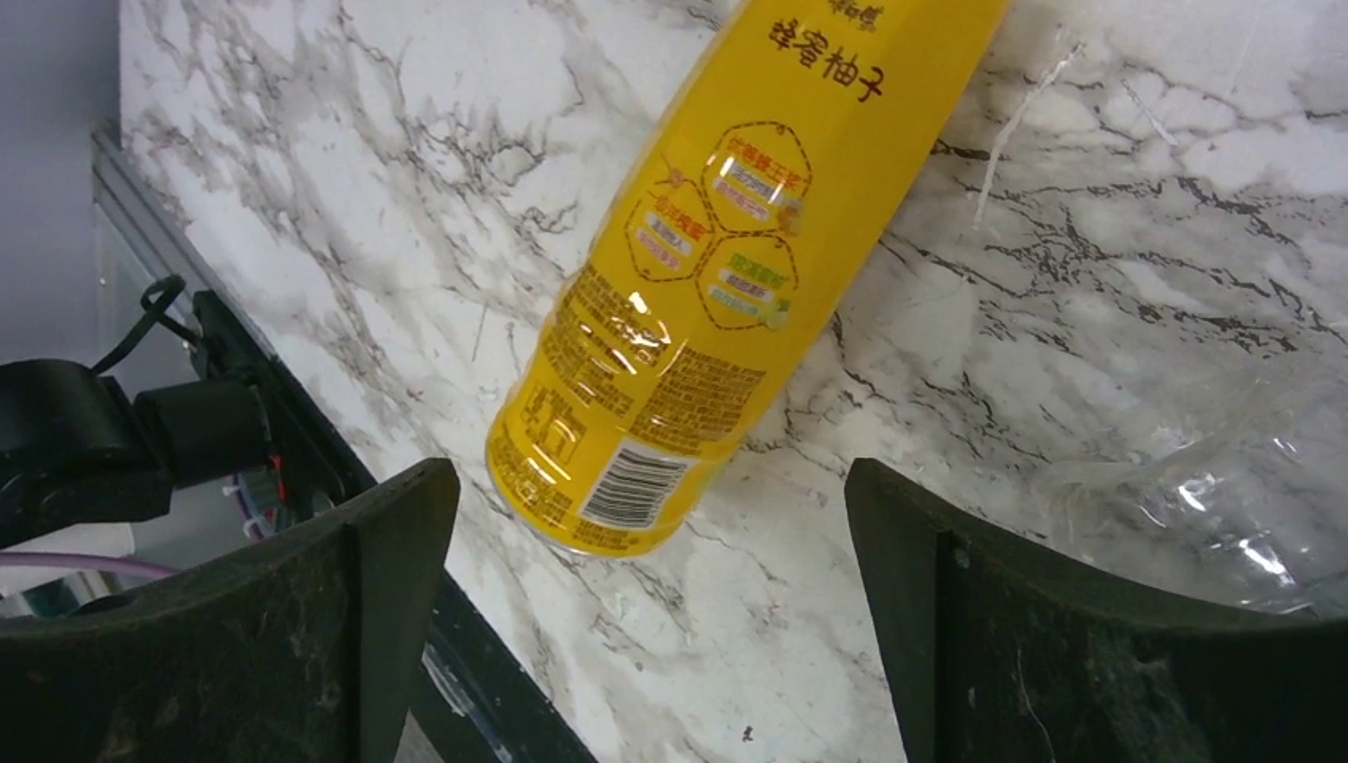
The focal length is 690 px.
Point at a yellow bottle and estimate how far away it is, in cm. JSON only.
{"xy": [774, 174], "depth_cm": 14.4}
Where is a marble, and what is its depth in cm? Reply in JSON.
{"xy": [385, 147], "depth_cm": 31.4}
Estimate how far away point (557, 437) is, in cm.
18.2
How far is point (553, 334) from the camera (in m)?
0.18
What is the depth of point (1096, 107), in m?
0.15
